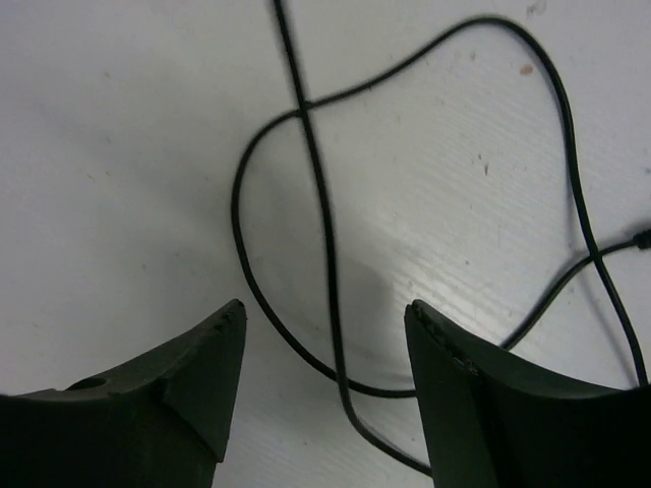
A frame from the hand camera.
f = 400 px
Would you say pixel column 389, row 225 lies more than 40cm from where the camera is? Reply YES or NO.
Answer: NO
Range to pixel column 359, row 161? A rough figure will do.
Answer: 17cm
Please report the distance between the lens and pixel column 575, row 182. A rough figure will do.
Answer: 17cm
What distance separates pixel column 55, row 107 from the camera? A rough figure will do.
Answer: 17cm
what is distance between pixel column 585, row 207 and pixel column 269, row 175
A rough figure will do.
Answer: 14cm
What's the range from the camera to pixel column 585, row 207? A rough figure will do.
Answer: 17cm
